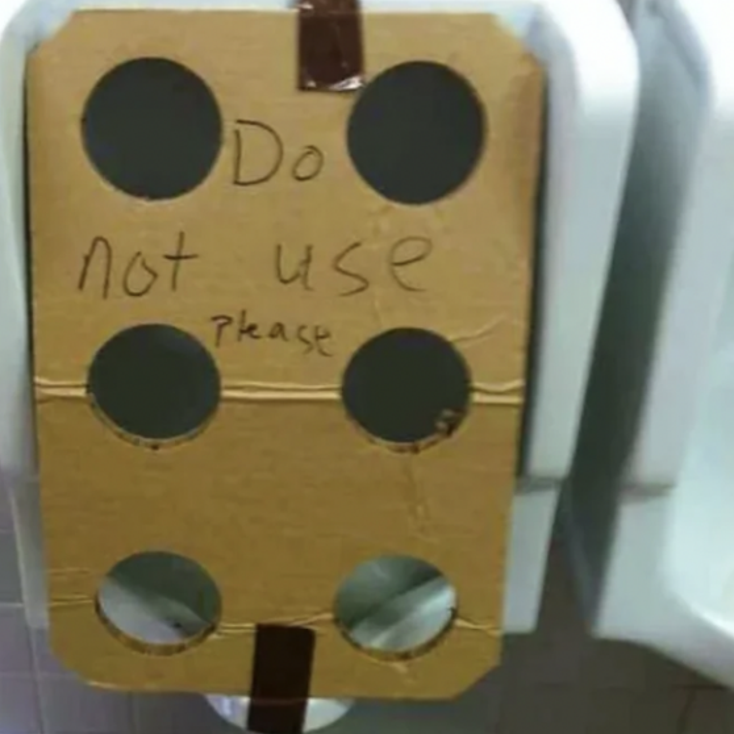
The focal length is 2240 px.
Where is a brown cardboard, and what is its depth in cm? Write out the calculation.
Pixel: (282, 393)
Endpoints: (249, 689), (282, 16)
Apparent size = √((282 − 249)² + (689 − 16)²) = 674 px
Actual size ≈ 46.5 cm
Depth = focal length × actual size / apparent size = 2240 × 46.5 / 674 = 154.5 cm
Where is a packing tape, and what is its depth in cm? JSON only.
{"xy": [330, 33], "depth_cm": 149.9}
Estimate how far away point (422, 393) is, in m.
1.679
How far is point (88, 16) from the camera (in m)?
1.490
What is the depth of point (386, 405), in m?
1.688
